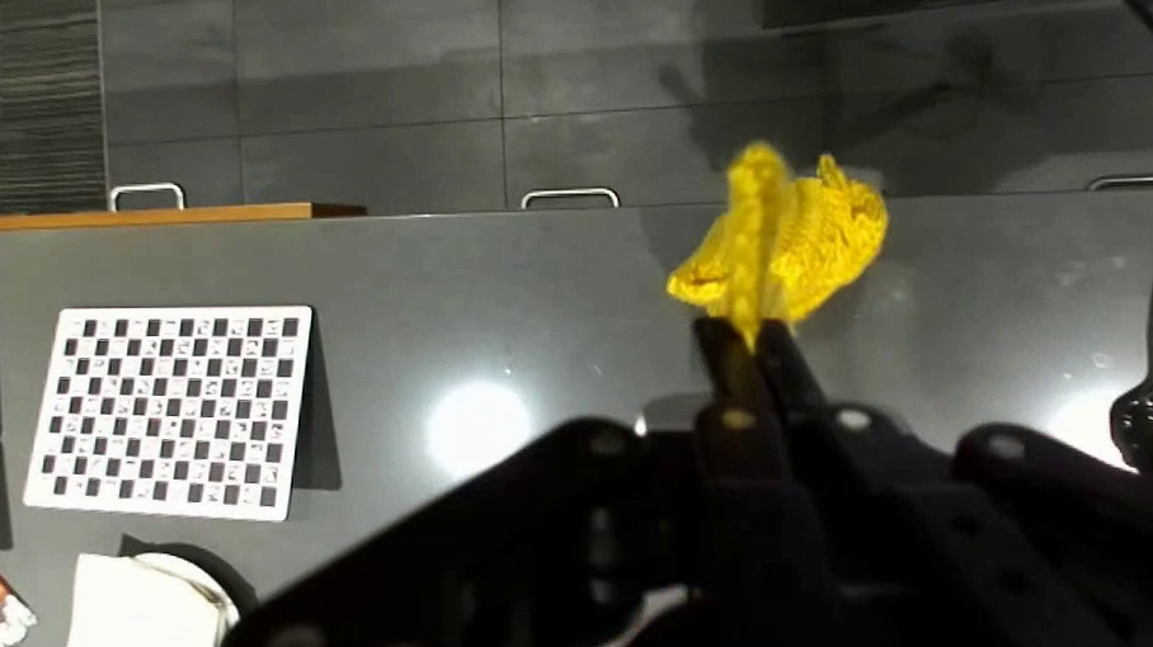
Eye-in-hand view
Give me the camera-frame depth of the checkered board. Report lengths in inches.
36.3 inches
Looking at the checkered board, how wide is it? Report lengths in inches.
8.0 inches
